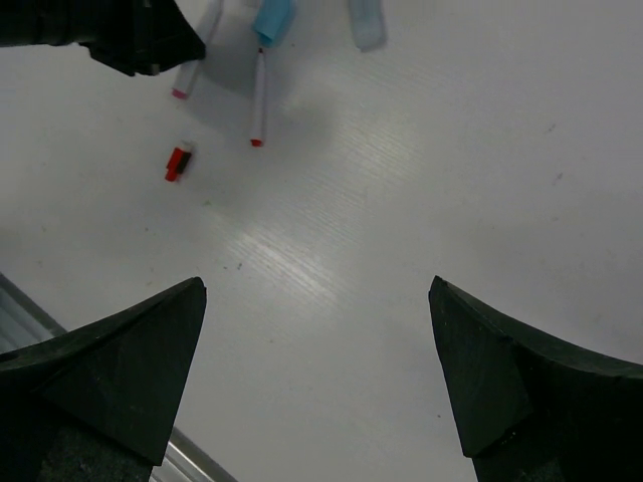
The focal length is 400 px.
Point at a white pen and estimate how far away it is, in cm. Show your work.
Pixel: (257, 131)
Edges: (256, 146), (264, 54)
Apparent size = √((264 − 256)² + (146 − 54)²) = 92 px
Real size ≈ 8.3 cm
Depth = focal length × real size ÷ apparent size = 400 × 8.3 ÷ 92 = 36.1 cm
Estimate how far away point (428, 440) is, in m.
0.31
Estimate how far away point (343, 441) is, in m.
0.34
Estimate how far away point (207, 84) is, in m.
0.38
